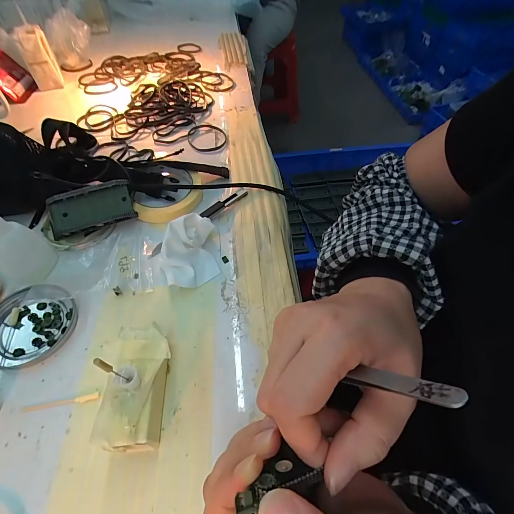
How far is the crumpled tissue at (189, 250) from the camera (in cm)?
30.6
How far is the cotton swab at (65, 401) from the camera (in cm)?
23.3
